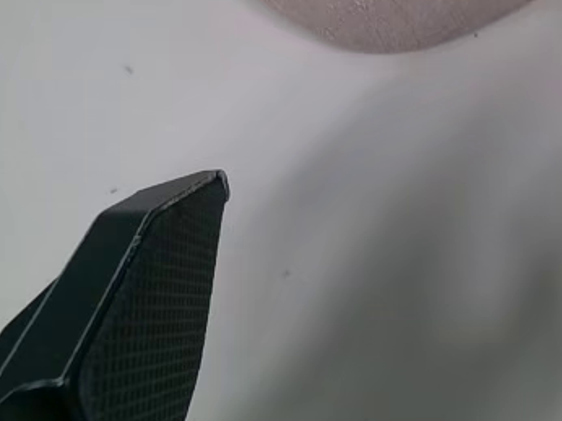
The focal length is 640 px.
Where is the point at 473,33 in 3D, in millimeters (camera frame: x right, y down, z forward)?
(66, -61, 212)

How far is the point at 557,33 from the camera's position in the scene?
215 mm

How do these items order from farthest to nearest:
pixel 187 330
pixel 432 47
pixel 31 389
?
pixel 432 47 → pixel 187 330 → pixel 31 389

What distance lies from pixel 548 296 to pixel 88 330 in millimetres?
140

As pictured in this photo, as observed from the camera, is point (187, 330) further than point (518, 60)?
No

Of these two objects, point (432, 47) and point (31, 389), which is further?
point (432, 47)

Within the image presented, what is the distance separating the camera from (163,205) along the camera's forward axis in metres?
0.083

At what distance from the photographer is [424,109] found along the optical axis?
20.1cm

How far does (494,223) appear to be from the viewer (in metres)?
0.184

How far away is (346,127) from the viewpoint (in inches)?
7.83

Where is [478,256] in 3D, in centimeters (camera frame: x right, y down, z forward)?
(5.7, 1.3, 18.1)

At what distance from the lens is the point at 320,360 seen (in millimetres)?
169

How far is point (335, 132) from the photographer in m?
0.198

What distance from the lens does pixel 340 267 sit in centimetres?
18.1

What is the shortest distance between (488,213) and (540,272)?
0.023 m

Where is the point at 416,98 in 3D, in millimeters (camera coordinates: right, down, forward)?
(44, -36, 203)

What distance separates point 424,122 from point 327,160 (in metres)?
0.034

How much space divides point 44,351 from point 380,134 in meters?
0.149

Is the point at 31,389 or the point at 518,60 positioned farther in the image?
the point at 518,60

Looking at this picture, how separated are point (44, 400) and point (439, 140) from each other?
0.516 feet

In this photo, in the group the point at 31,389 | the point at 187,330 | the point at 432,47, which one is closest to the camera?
the point at 31,389

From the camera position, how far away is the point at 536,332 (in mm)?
167

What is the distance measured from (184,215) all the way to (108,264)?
0.65 inches
